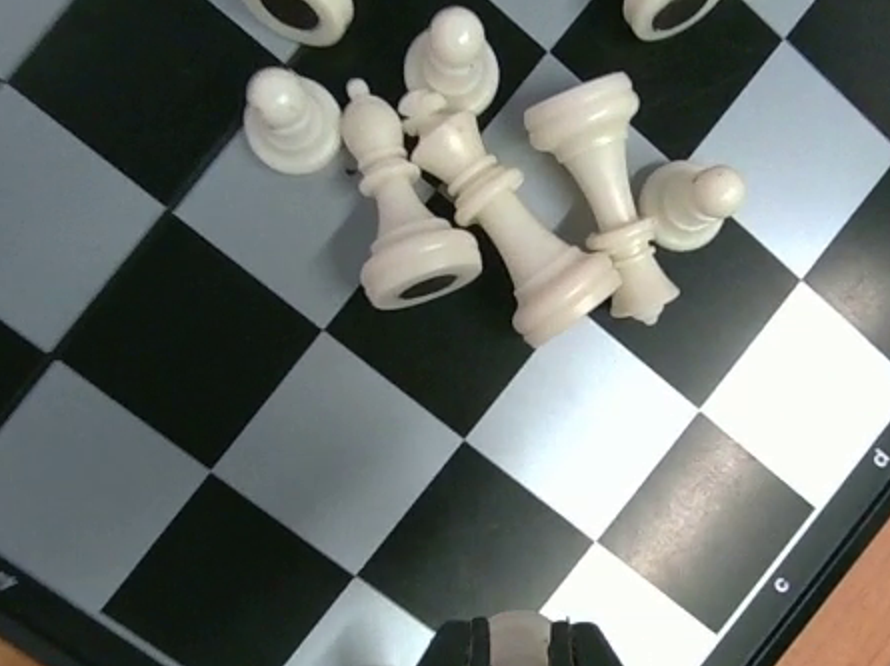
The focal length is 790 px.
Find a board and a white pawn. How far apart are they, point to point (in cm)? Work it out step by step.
Board: at (219, 483), depth ≈ 13.6 cm
White pawn: at (451, 59), depth ≈ 11.5 cm
Offset in the image plane ≈ 7.8 cm
Depth offset = 13.6 - 11.5 = 2.1 cm
Straight-line distance = sqrt(offset in the image plane^2 + depth offset^2) = sqrt(7.8^2 + 2.1^2) = 8.1 cm
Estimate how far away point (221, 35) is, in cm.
13.0
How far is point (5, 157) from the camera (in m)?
0.127
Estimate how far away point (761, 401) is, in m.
0.149
